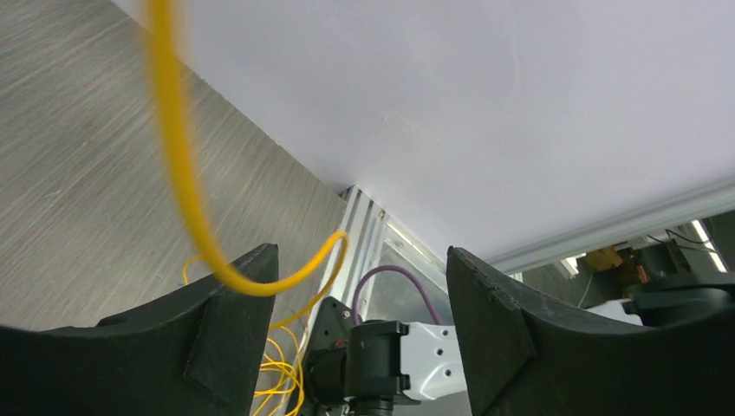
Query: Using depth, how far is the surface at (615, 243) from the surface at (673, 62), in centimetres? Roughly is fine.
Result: 29 cm
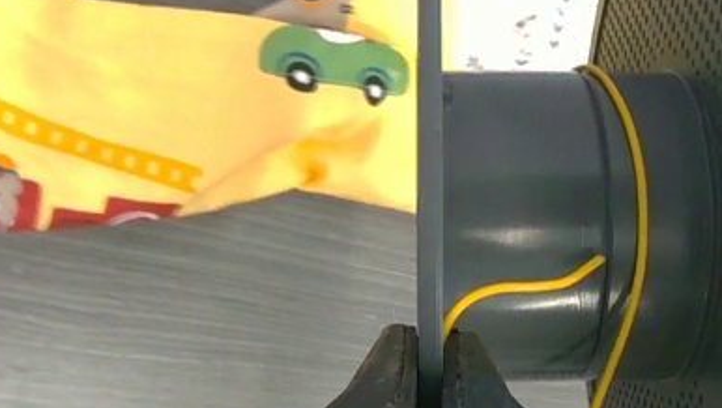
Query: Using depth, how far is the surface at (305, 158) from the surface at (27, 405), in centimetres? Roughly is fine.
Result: 18 cm
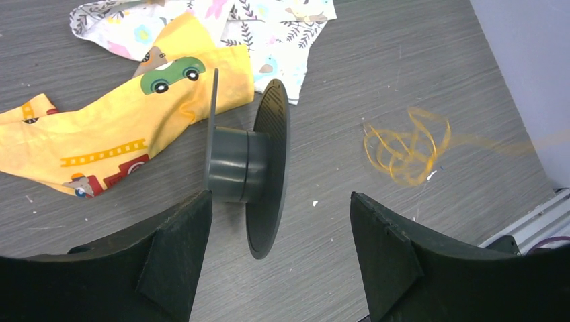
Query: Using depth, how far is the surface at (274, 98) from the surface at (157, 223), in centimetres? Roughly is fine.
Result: 23 cm
